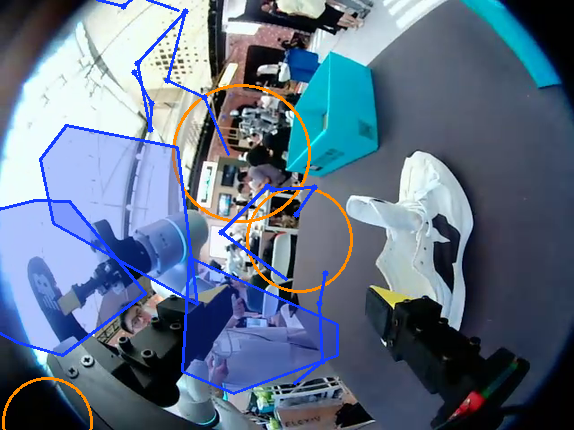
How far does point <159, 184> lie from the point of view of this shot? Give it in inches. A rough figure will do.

~190 inches.

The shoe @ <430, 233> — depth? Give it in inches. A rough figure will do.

~7 inches.

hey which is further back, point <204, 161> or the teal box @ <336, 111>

Point <204, 161>.

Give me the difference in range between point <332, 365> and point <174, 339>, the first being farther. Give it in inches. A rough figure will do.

~16 inches.

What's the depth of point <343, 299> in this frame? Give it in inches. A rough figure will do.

~19 inches.

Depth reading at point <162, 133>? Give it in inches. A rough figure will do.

~177 inches.

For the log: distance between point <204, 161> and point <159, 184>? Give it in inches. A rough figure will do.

~76 inches.

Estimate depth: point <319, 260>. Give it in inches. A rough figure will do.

~27 inches.

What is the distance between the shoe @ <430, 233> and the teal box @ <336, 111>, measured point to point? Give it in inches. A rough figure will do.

~13 inches.

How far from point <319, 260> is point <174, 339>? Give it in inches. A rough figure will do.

~26 inches.

